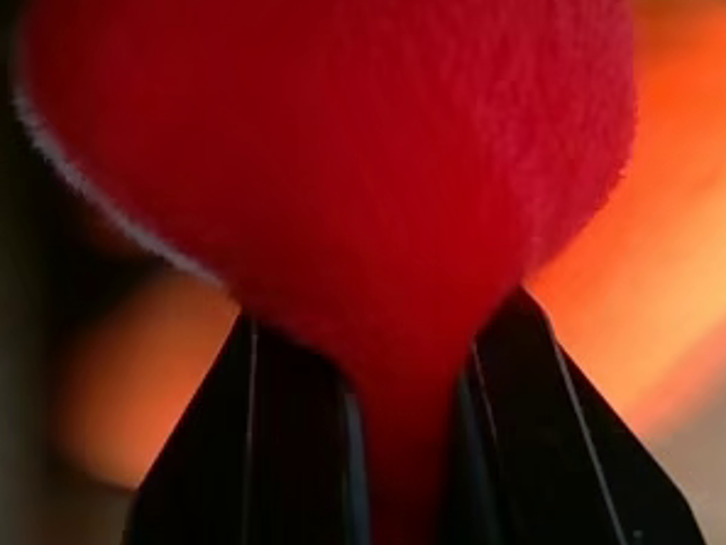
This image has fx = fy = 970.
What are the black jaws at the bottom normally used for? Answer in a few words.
gripping and holding objects

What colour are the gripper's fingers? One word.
Black

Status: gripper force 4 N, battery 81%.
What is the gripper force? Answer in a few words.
4 N

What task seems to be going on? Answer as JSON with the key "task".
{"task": "holding a soft red object with the gripper"}

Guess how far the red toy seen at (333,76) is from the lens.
~2.7 in

